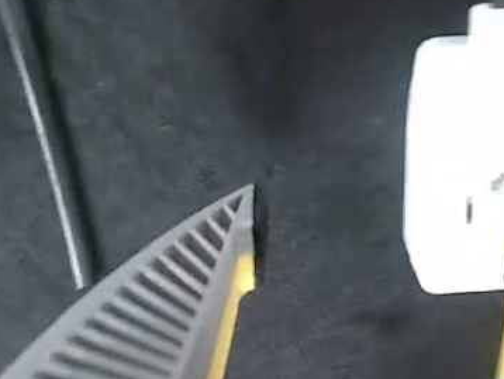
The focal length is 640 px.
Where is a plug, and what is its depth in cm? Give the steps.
Position in the image: (497, 93)
Endpoints: (492, 289), (499, 9)
Apparent span = √((499 - 492)² + (289 - 9)²) = 280 px
True span ≈ 5.6 cm
Distance from the camera = focal length × true span / apparent span = 640 × 5.6 / 280 = 12.8 cm
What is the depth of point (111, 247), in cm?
14.9
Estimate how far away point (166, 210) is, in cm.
14.5
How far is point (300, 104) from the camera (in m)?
0.135
